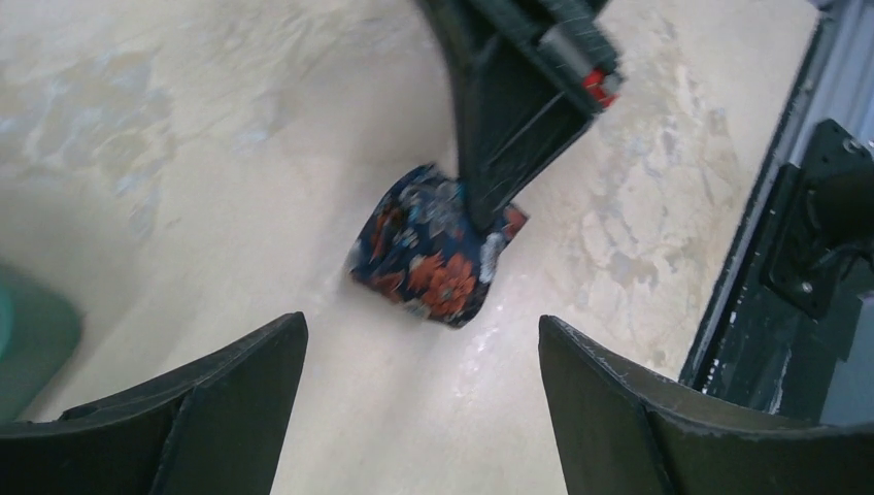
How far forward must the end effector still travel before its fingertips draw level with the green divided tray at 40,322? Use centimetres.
3.4cm

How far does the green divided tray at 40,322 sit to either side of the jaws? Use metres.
0.186m left

